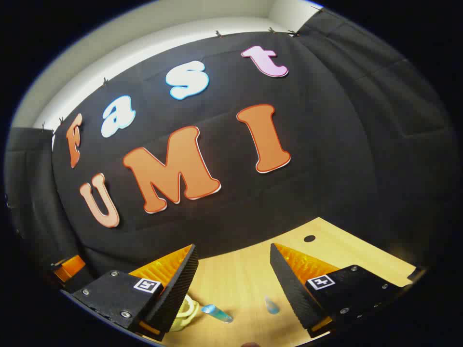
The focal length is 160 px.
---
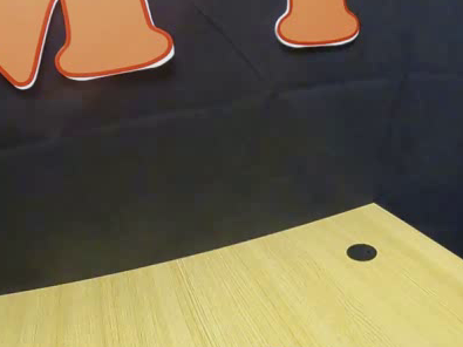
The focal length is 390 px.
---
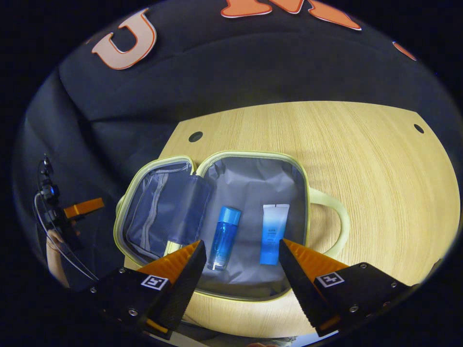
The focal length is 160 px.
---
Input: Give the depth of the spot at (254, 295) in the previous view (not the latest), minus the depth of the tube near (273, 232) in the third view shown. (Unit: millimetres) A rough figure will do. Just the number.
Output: 313
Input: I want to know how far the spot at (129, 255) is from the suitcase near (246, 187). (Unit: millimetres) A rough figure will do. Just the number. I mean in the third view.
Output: 305
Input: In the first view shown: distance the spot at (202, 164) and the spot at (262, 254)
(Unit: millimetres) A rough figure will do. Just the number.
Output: 493
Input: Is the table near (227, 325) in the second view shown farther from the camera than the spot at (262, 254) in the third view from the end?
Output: No.
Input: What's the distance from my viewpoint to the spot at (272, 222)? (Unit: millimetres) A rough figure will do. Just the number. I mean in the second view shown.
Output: 659
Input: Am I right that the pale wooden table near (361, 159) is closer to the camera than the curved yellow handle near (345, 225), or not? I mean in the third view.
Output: No.
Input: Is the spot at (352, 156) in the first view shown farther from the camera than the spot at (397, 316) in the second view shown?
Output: Yes.
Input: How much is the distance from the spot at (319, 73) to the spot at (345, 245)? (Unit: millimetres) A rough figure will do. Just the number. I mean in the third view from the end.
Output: 881
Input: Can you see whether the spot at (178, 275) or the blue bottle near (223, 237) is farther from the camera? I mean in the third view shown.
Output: blue bottle near (223, 237)
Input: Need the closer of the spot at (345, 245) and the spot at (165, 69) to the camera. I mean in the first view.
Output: spot at (345, 245)
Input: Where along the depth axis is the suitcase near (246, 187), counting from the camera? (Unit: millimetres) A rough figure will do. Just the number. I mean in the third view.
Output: 315
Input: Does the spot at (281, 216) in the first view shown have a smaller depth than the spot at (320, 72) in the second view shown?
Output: No.
